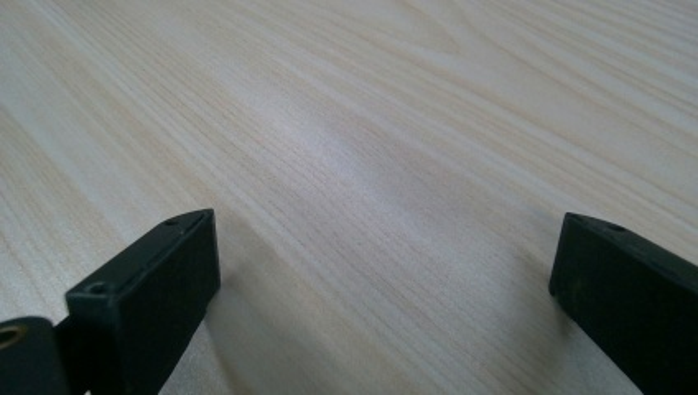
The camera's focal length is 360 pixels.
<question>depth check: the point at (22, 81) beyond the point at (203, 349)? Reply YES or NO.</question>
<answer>YES</answer>
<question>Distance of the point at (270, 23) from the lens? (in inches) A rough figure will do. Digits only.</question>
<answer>6</answer>
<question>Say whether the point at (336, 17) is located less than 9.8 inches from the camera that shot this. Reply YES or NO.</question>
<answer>YES</answer>
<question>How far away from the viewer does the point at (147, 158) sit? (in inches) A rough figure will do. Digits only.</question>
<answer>5</answer>
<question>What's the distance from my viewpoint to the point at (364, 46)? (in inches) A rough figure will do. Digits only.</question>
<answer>6</answer>
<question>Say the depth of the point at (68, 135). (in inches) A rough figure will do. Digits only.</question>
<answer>5</answer>
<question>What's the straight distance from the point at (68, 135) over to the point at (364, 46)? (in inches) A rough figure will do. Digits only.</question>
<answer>4</answer>
